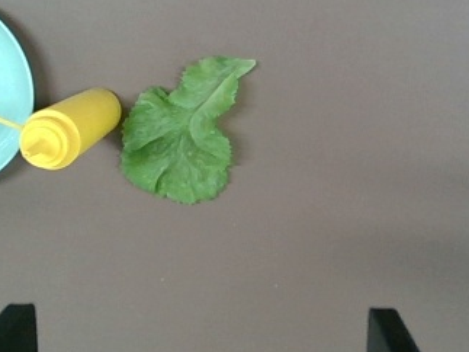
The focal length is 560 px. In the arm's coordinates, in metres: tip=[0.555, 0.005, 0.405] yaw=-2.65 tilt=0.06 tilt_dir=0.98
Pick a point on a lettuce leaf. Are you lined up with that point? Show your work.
Lettuce leaf: at (174, 149)
Spot straight below the gripper: (251, 117)
Gap right in the image ≈ -0.076 m
Gap up in the image ≈ -0.030 m
Image right, in the arm's axes = (cos(yaw), sin(yaw)) = (cos(-2.65), sin(-2.65)) = (-0.882, -0.472)
Image up, in the arm's axes = (-sin(yaw), cos(yaw)) = (0.472, -0.882)
Move = gap right × image right + gap up × image up = -0.076 × (-0.882, -0.472) + (-0.030) × (0.472, -0.882) = (0.053, 0.062) m
Target = tip + move = (0.555, 0.005) + (0.053, 0.062) = (0.608, 0.067) m
Length of the move = √(0.053² + 0.062²) = 0.082 m
Lined up (within 0.02 m)? 0.082 ≥ 0.02, so no
